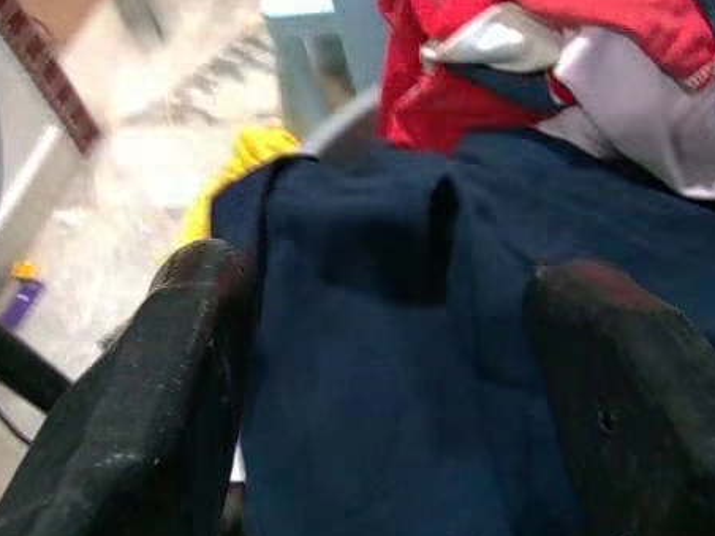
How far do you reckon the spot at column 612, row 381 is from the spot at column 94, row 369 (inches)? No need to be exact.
It comes to 2 inches.
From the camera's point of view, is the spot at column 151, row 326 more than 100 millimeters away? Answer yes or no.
No
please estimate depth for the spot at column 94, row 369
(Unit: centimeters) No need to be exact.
Depth: 7 centimeters.
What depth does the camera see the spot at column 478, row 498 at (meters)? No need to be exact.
I'd estimate 0.16 meters.
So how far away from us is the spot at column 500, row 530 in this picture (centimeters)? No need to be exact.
Approximately 15 centimeters.
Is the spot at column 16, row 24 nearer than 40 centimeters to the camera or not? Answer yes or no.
No
